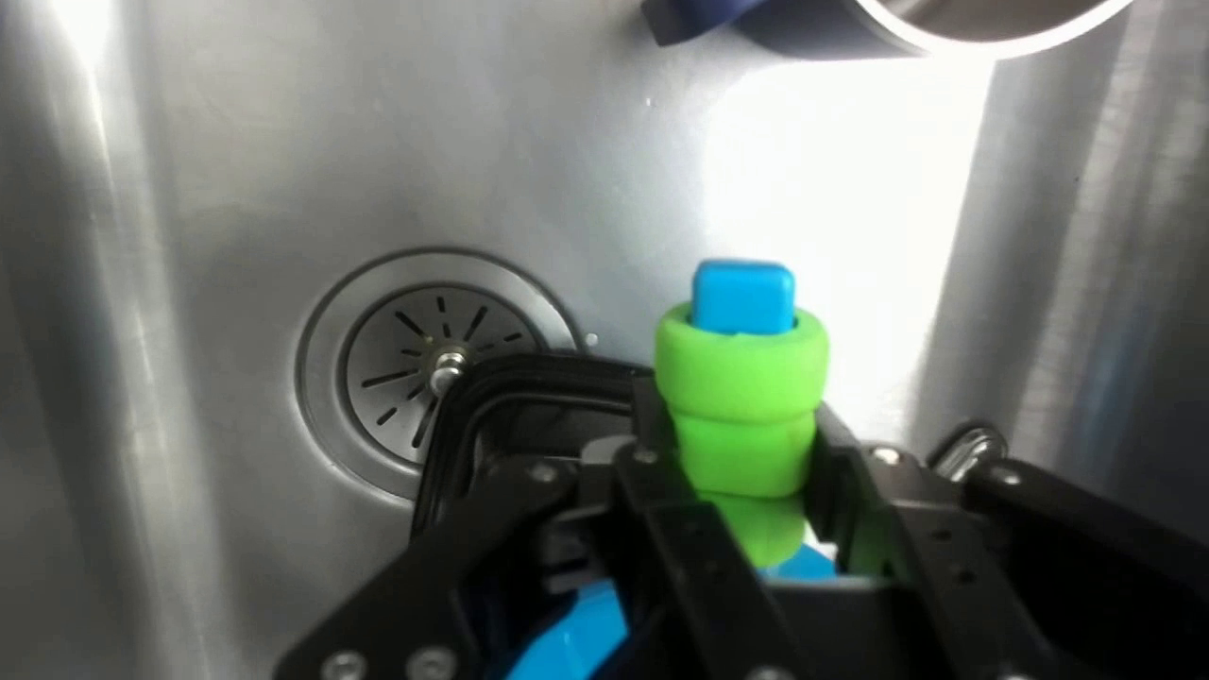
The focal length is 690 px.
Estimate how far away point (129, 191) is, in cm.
24.2
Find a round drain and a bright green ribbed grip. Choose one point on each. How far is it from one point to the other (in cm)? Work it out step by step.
Round drain: at (409, 322), depth ≈ 27.0 cm
Bright green ribbed grip: at (740, 381), depth ≈ 13.6 cm
Offset in the image plane ≈ 10.4 cm
Depth offset = 27.0 - 13.6 = 13.4 cm
Straight-line distance = √(offset in the image plane² + depth offset²) = √(10.4² + 13.4²) = 17.0 cm
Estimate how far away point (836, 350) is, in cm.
27.9
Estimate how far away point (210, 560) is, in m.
0.294
